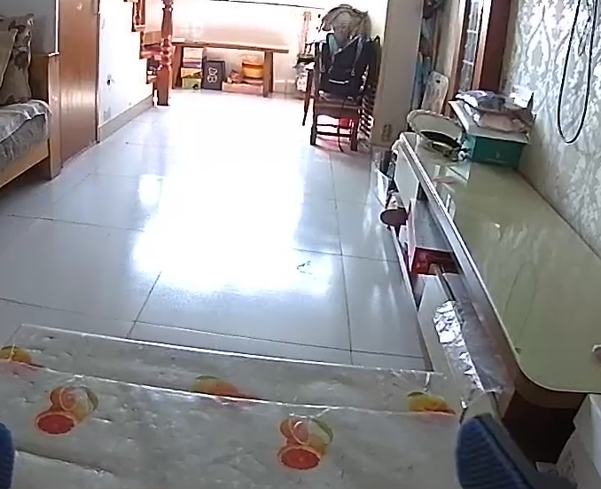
**Please report the distance between the lens and the long TV cabinet at column 533, row 278. Tell me briefly.**
I'd estimate 106 centimetres.

**How far off is the long TV cabinet at column 533, row 278 from the surface at column 240, row 401? Tell me briefly.**
Roughly 74 centimetres.

**Depth reading at the surface at column 362, row 330? Tell me briefly.**
I'd estimate 156 centimetres.

